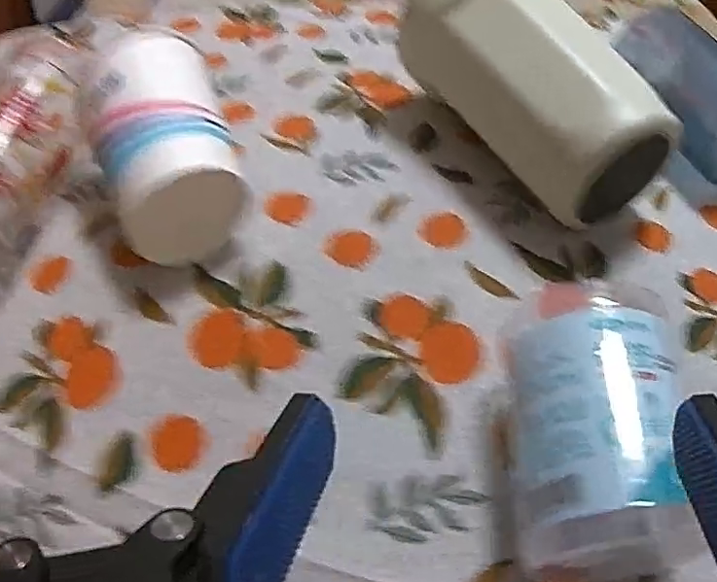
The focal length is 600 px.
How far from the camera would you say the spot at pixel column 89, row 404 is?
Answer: 7.9 inches
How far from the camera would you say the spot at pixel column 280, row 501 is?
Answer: 3.7 inches
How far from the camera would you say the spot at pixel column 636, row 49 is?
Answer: 11.4 inches
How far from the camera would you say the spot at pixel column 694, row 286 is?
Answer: 9.3 inches
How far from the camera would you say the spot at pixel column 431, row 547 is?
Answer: 6.7 inches
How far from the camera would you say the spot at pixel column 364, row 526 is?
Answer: 6.9 inches
